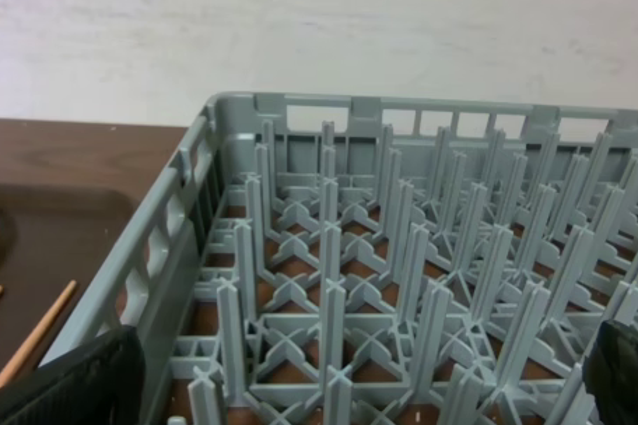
the rack located at column 447, row 270 left/right of gripper - right
finger-to-chopsticks located at column 30, row 344 gap - 287 mm
end effector approach distance the rack located at column 447, row 270 - 240 mm
